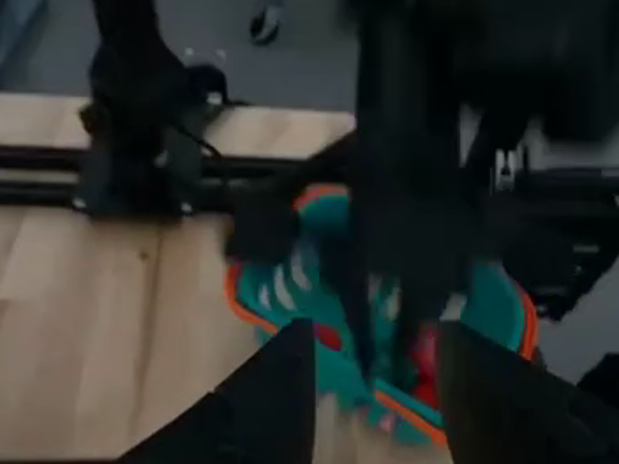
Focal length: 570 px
Measured along the approach axis, the fingertips are short of the tupperware seen at 283,288 by 13.1 inches.
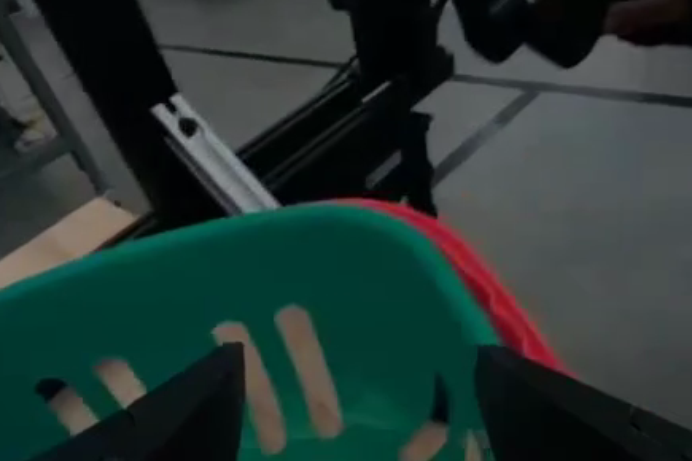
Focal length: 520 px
Measured along the approach axis, the fingertips are short of the tupperware seen at 279,309 by 3.4 inches.
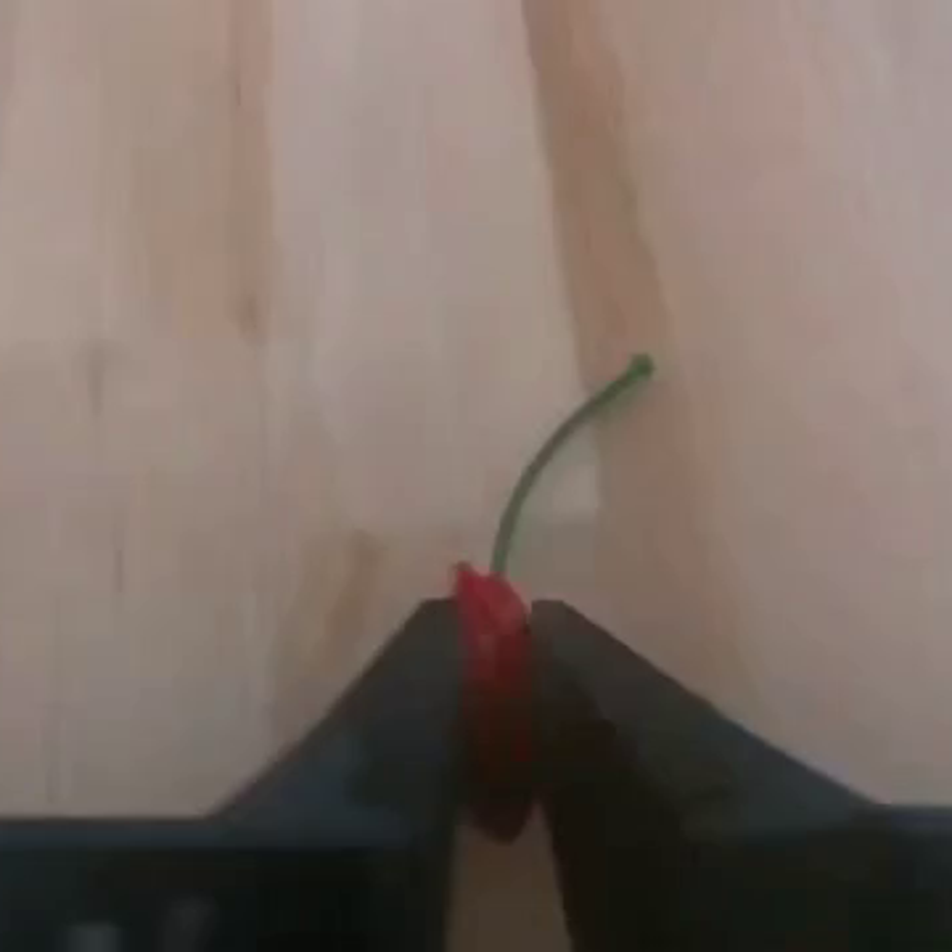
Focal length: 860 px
Measured along the approach axis, the fingertips are short of the thin green stem seen at 535,464 by 0.8 inches.
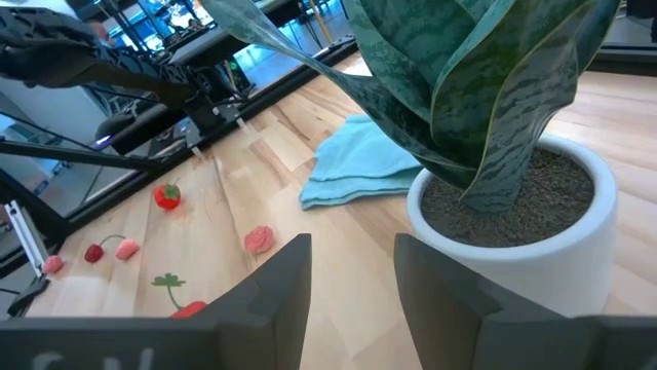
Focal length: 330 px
Measured along the approach axis, the fingertips are short of the potted plant seen at 513,195 by 1.9 inches.
